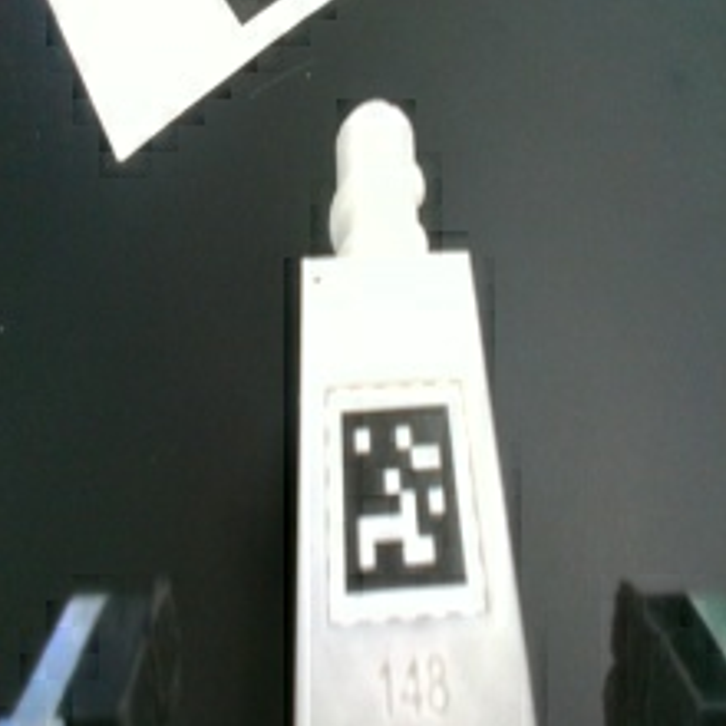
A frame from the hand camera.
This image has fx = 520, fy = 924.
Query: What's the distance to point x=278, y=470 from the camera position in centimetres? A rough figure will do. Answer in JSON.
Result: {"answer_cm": 13}
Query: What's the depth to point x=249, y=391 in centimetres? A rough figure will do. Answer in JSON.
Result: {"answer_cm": 14}
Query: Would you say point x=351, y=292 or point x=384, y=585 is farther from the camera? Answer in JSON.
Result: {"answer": "point x=351, y=292"}
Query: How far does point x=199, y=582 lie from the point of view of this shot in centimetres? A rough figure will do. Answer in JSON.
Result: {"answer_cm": 12}
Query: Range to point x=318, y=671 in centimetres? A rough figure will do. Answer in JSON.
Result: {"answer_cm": 8}
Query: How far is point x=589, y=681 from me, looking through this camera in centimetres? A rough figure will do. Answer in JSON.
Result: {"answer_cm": 11}
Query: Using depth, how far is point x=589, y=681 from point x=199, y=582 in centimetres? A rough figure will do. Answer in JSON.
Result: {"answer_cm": 9}
